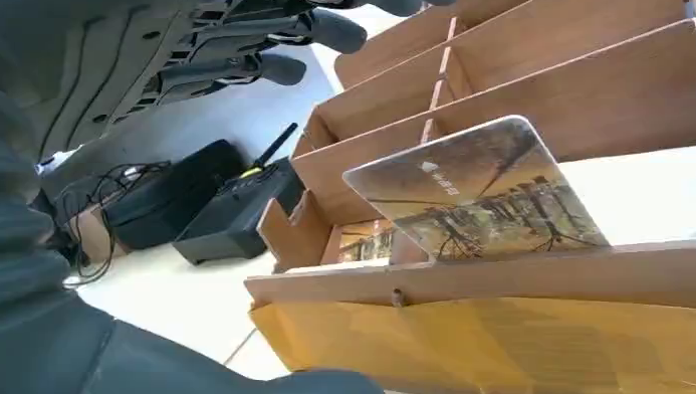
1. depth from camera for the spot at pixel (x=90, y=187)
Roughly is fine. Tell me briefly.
From the lens, the spot at pixel (x=90, y=187) is about 106 cm away.
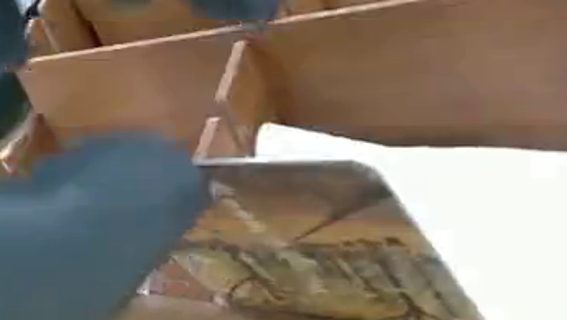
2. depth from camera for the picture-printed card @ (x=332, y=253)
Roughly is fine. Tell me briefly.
From the lens, the picture-printed card @ (x=332, y=253) is about 12 cm away.
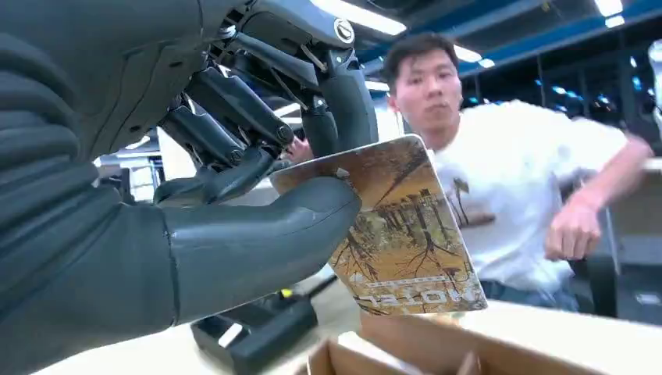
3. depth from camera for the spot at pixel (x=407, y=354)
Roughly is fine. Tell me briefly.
From the lens, the spot at pixel (x=407, y=354) is about 24 cm away.
